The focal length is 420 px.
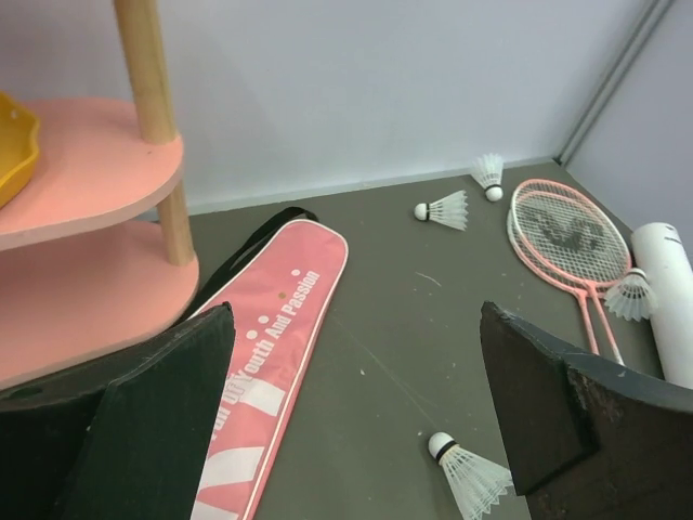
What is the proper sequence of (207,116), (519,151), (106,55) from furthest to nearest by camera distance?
(519,151) > (207,116) > (106,55)

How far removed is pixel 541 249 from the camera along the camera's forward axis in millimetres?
651

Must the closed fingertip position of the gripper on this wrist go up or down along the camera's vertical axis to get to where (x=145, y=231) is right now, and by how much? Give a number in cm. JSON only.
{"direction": "up", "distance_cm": 5.6}

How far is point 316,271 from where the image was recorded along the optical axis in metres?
0.538

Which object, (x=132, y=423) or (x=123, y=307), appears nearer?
(x=132, y=423)

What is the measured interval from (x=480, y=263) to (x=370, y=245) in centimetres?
16.6

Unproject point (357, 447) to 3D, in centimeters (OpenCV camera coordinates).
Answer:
(0.6, 18.9, 42.5)

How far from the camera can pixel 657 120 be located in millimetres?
742

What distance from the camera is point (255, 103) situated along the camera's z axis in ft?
1.848

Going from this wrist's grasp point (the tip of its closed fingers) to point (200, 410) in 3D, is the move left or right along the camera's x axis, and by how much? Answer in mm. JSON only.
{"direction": "left", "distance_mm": 44}

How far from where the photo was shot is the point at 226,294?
500 mm

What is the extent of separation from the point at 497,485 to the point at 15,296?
0.523 meters

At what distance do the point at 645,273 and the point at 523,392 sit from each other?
65.5cm

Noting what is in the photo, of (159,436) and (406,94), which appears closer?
(159,436)

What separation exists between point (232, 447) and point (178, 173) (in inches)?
9.99

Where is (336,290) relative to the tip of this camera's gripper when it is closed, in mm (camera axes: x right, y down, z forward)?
(-22, 20, 403)

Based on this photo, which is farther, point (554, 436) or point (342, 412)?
point (342, 412)

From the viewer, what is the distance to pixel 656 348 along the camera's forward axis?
0.577 metres

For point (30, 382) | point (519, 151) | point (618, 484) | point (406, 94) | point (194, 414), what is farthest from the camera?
point (519, 151)

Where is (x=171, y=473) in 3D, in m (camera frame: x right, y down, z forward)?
(-0.044, 0.052, 0.102)

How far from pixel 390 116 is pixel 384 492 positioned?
0.524 metres

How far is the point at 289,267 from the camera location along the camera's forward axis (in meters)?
0.536

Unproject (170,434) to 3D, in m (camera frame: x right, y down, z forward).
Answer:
(-0.044, 0.042, 0.101)

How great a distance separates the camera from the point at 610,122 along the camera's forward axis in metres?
0.819

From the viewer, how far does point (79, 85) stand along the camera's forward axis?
18.17 inches

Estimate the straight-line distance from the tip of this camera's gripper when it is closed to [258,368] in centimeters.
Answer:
32.0

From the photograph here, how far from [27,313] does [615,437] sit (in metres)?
0.521
